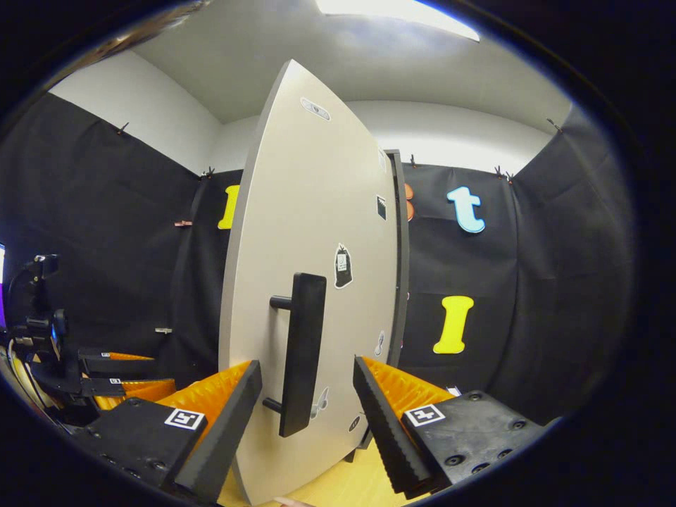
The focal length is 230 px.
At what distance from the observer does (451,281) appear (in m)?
0.81

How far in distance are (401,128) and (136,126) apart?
2.15 metres

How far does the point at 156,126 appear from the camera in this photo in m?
1.20

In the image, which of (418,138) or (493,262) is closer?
(493,262)

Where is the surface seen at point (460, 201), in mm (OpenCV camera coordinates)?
(555, -259, 884)

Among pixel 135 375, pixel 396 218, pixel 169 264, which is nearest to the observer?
pixel 396 218

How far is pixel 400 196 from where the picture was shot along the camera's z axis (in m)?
0.44

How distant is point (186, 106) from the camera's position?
4.927ft

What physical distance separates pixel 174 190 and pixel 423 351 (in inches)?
63.77

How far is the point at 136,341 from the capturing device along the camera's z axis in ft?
2.19

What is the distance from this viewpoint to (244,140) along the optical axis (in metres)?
1.75

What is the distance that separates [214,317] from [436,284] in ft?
3.33

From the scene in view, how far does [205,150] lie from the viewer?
5.665 ft

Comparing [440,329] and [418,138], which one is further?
[418,138]

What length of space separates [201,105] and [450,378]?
3.34 meters

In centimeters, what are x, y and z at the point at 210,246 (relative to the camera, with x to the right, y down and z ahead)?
(-67.2, -4.4, 106.2)

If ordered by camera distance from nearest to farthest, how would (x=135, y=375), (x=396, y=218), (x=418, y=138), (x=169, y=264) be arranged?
(x=396, y=218), (x=135, y=375), (x=169, y=264), (x=418, y=138)

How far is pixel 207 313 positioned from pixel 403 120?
2.01 metres

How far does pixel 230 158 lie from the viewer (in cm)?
168.8

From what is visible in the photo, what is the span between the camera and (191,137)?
157.1 centimetres

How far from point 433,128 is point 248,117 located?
1.92 meters

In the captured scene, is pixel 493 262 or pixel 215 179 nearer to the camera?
pixel 493 262

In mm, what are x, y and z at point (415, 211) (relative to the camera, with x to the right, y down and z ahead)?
(336, -202, 918)
